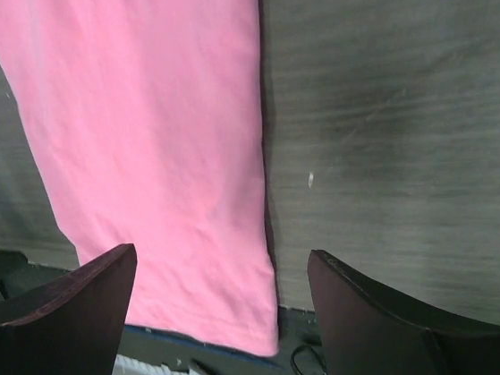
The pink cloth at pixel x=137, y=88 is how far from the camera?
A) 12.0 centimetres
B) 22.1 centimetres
B

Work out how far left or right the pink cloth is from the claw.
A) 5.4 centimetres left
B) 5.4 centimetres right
A

